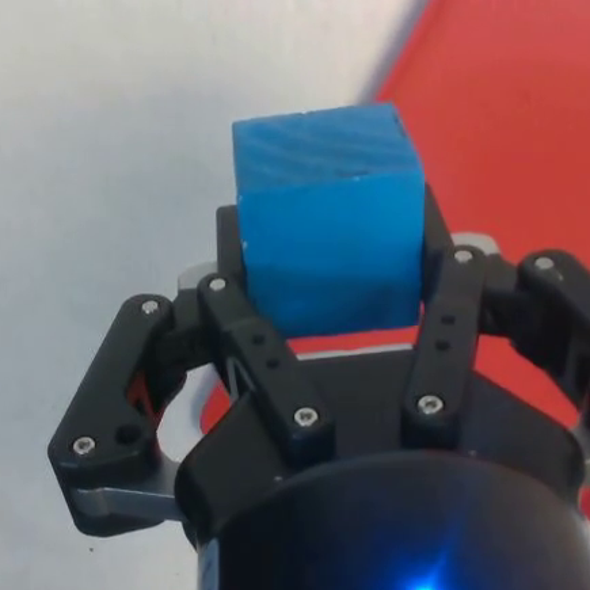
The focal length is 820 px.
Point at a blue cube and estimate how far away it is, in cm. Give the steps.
Location: (303, 250)
Endpoints: (241, 230), (421, 212)
Size in the image = √((421 − 241)² + (230 − 212)²) = 181 px
Actual size ≈ 4.1 cm
Depth = focal length × actual size / size in the image = 820 × 4.1 / 181 = 18.6 cm
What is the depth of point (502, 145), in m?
0.379
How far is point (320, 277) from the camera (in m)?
0.195
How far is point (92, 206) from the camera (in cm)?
42.2
